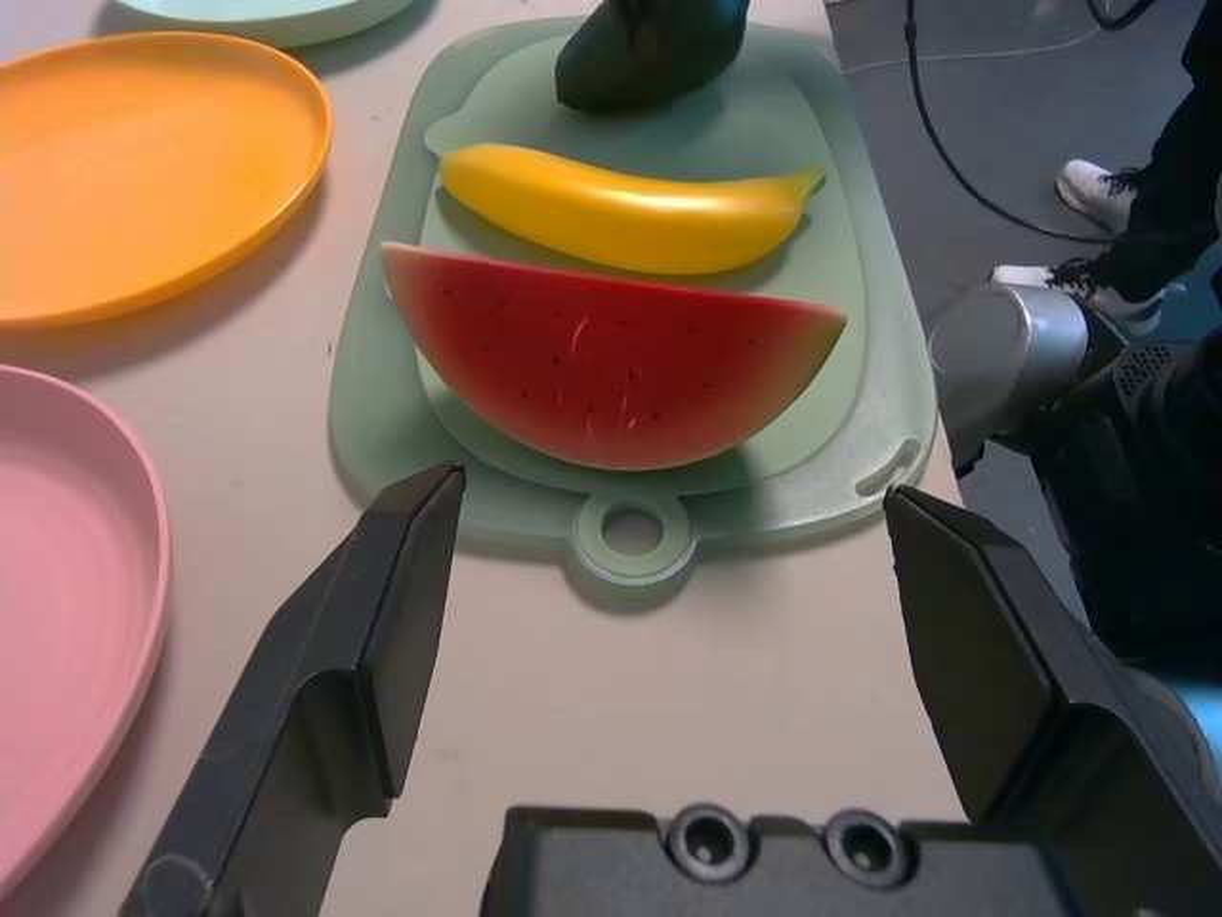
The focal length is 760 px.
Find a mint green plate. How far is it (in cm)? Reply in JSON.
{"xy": [774, 115], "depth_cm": 36.8}
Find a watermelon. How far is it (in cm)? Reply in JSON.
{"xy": [600, 371], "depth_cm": 20.5}
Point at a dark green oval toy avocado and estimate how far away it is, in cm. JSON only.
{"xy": [642, 52], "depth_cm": 33.5}
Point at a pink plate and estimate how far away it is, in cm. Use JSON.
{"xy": [83, 505], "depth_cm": 23.6}
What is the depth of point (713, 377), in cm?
19.7
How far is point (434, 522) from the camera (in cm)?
10.9
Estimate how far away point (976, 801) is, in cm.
9.2
